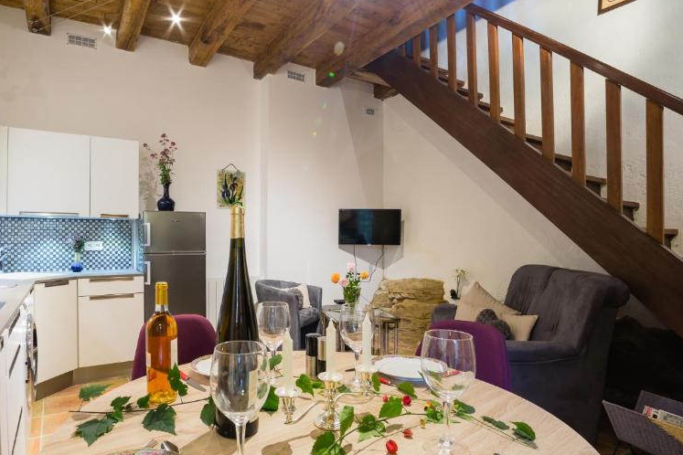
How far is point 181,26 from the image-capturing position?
4.12 meters

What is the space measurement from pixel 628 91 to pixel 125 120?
458 cm

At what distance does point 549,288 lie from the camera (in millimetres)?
3122

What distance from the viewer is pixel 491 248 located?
446cm

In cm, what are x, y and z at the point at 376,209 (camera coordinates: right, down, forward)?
(43, -23, 545)

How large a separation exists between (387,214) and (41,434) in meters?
4.21

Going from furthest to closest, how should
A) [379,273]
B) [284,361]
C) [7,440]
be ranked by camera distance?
[379,273]
[7,440]
[284,361]

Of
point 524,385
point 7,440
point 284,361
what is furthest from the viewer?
point 524,385

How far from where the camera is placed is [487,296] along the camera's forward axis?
3.49 m

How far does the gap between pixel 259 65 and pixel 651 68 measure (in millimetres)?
3737

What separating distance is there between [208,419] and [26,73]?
166 inches

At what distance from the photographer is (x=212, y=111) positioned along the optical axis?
15.2 ft

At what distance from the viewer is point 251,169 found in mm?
4908

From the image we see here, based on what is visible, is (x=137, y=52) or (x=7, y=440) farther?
(x=137, y=52)

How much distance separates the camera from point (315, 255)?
5.27 metres

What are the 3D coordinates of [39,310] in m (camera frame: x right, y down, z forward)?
(-2.34, 0.64, 2.91)

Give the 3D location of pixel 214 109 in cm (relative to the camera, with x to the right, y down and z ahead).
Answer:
(-149, -137, 466)

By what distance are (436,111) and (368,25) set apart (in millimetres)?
1200

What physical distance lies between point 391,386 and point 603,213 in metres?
2.35

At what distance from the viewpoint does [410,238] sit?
18.0ft

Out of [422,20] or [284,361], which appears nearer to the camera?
[284,361]

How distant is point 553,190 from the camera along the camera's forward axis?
10.4ft

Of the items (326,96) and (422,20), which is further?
(326,96)
